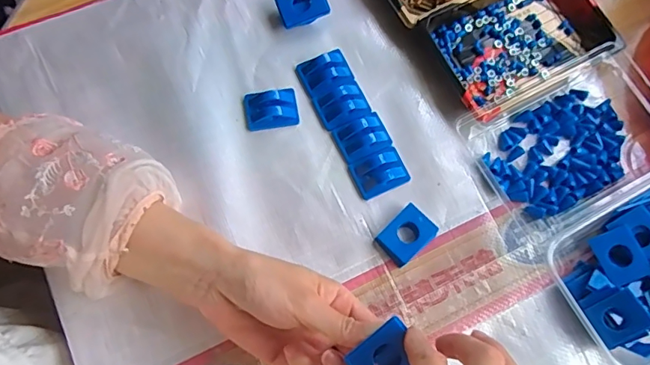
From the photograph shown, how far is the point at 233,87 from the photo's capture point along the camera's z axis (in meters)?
0.422

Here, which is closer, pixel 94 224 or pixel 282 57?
pixel 94 224

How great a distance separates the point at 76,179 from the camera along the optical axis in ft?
1.051

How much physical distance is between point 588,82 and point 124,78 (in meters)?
0.422

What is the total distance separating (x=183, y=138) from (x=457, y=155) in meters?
0.237

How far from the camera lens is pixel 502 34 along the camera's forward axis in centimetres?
44.9

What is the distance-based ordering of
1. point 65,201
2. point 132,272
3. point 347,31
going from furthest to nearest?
1. point 347,31
2. point 132,272
3. point 65,201

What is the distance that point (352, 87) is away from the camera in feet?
1.391

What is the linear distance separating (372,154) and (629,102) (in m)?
0.255

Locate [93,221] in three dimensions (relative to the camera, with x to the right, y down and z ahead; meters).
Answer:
(-0.152, 0.025, 0.313)

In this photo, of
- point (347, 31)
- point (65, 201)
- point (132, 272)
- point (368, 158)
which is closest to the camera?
point (65, 201)

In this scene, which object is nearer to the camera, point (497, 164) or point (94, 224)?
point (94, 224)

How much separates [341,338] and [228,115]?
21.2 cm

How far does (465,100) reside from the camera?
413mm

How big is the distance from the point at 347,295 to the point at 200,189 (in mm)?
152

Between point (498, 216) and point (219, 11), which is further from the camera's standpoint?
point (219, 11)

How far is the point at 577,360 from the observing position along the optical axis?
375 millimetres

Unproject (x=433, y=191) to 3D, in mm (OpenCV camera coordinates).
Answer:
(92, 8, 408)

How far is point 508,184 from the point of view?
0.405m

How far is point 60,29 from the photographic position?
43.5 centimetres

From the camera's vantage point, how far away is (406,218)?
38.9 cm

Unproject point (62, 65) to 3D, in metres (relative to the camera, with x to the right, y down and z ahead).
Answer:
(-0.233, -0.104, 0.424)

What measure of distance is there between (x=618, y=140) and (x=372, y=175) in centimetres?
22.3
